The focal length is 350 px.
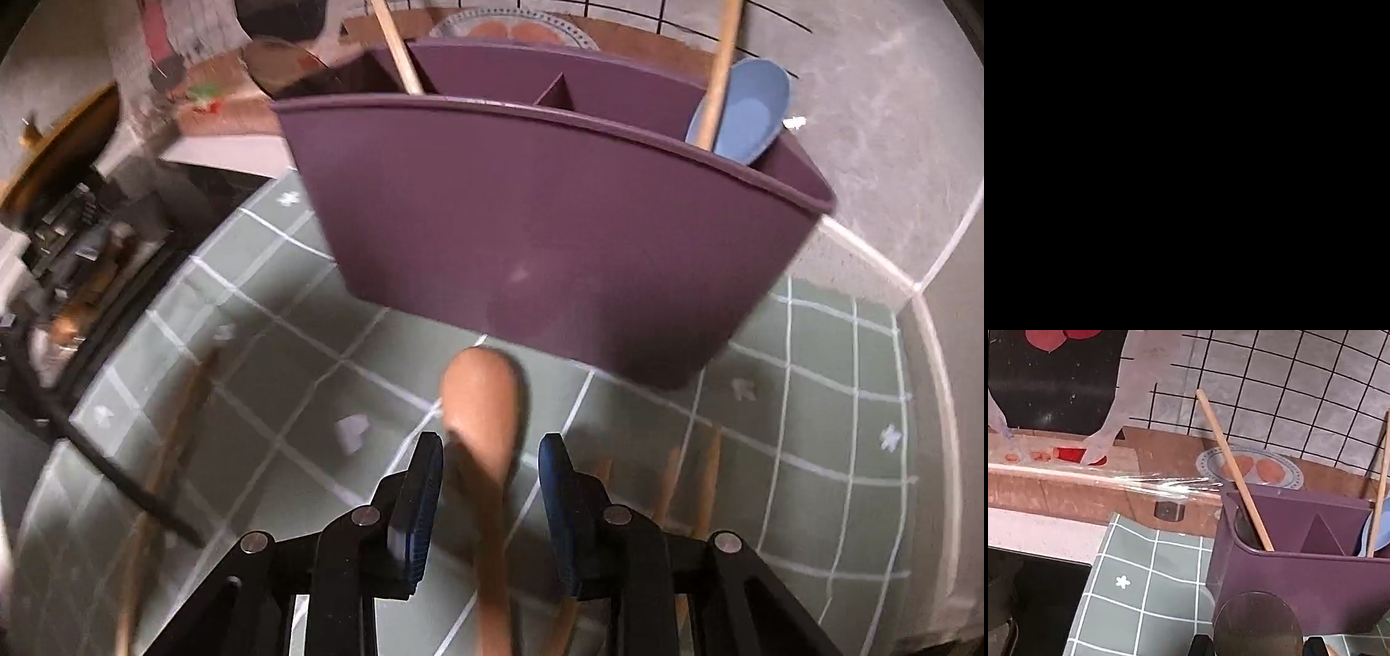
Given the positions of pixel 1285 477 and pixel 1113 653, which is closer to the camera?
pixel 1113 653

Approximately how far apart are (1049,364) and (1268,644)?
1.098ft

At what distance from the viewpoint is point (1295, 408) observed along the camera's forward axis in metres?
0.333

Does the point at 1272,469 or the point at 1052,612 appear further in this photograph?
the point at 1272,469

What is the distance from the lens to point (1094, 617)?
0.906 ft

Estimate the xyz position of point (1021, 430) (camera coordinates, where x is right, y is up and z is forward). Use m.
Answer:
(-0.192, 0.077, 0.363)

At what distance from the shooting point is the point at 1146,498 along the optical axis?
38.2cm

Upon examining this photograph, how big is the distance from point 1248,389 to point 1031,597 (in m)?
0.280

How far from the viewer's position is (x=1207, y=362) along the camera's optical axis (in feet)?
1.047

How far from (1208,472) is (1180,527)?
71 millimetres

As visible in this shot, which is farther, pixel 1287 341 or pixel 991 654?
pixel 1287 341

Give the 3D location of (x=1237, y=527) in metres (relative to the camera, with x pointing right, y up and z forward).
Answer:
(0.036, -0.025, 0.257)

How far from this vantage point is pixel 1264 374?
0.320 metres

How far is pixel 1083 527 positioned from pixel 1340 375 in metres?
0.320

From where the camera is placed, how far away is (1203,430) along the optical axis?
354 mm

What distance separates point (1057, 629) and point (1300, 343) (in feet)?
1.091

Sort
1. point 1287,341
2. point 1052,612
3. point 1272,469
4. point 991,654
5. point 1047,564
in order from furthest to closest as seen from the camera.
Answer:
point 1272,469, point 1047,564, point 1287,341, point 1052,612, point 991,654

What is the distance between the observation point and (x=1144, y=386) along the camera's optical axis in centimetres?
33.5

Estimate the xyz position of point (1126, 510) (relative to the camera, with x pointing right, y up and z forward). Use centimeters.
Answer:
(-7.1, -1.8, 39.0)

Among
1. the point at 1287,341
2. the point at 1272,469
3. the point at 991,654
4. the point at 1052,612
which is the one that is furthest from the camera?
the point at 1272,469

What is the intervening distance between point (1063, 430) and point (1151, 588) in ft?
0.636

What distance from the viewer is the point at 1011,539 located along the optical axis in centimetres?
35.7

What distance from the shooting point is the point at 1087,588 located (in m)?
0.299
